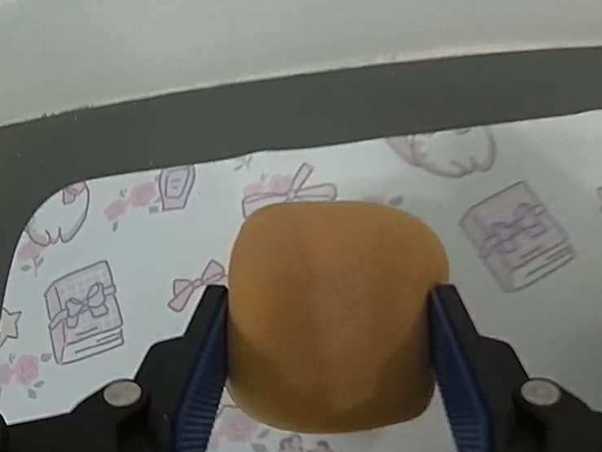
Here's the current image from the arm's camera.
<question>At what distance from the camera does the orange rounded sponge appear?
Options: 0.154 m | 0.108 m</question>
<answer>0.108 m</answer>
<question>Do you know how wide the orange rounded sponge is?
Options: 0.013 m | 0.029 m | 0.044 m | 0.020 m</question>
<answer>0.044 m</answer>
